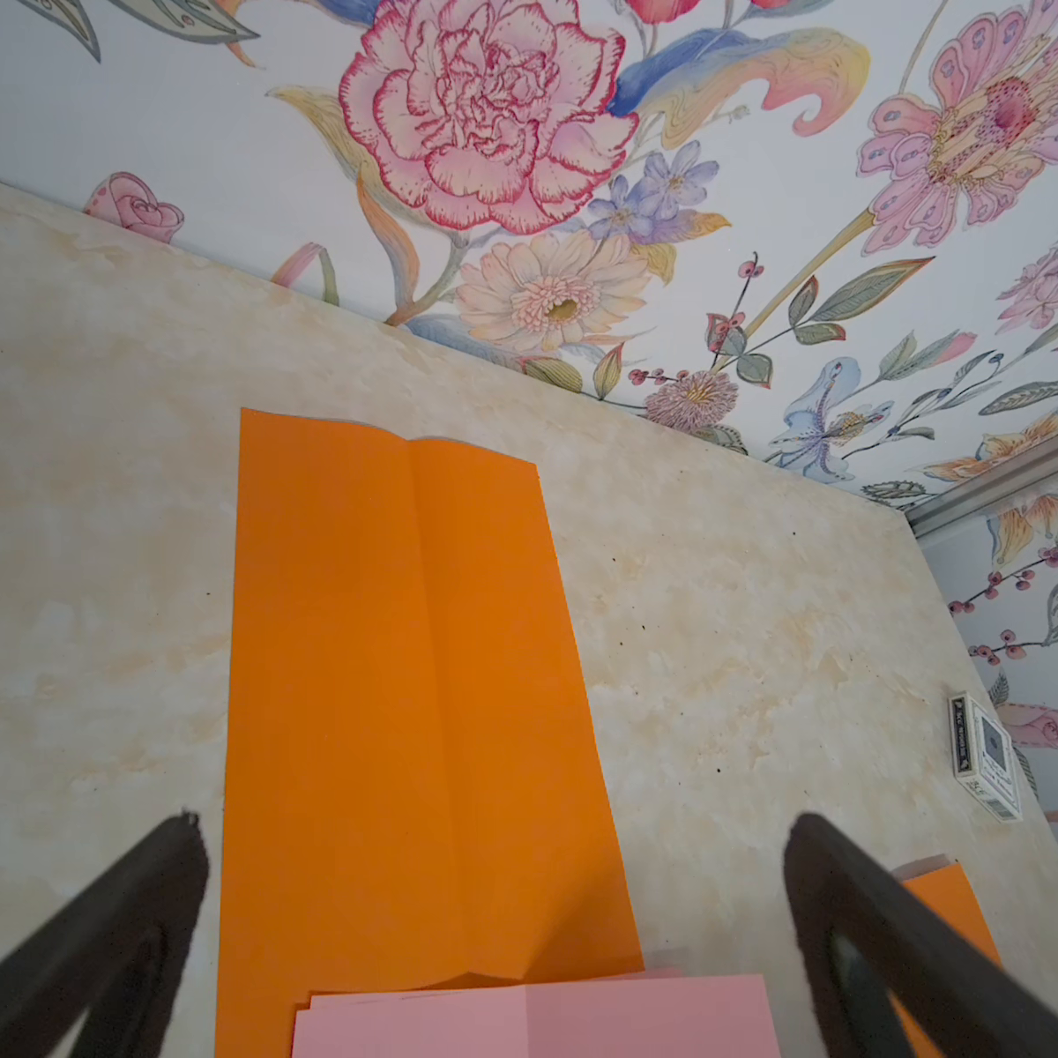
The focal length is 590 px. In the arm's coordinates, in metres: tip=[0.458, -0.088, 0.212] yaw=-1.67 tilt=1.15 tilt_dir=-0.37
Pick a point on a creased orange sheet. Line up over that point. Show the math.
Creased orange sheet: pixel (419, 831)
Going straight down, the gripper lands at: (247, 913)
Offset right in the picture ≈ 0.072 m
Offset up in the picture ≈ 0.032 m
Picture right, in the arm's axes = (cos(yaw), sin(yaw)) = (cos(-1.67), sin(-1.67)) = (-0.099, -0.995)
Picture up, in the arm's axes = (-sin(yaw), cos(yaw)) = (0.995, -0.099)
Move = offset right × picture right + offset up × picture up = 0.072 × (-0.099, -0.995) + 0.032 × (0.995, -0.099) = (0.025, -0.075) m
New position = tip + move = (0.458, -0.088) + (0.025, -0.075) = (0.483, -0.163) m
Distance to move = √(0.025² + (-0.075)²) = 0.079 m
Lined up before the move (within 0.02 m)? 0.079 ≥ 0.02, so no
